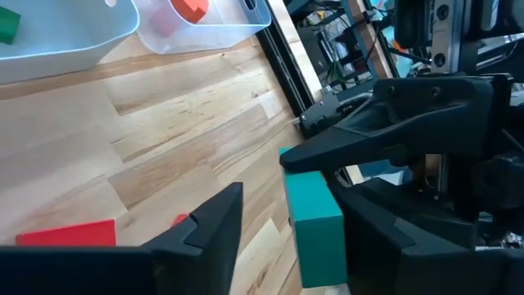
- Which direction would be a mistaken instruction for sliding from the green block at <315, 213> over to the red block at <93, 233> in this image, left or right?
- Right.
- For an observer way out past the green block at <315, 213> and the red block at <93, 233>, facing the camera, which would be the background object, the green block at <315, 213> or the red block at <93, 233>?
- The green block.
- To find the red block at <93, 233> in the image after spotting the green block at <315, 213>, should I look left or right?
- Left.
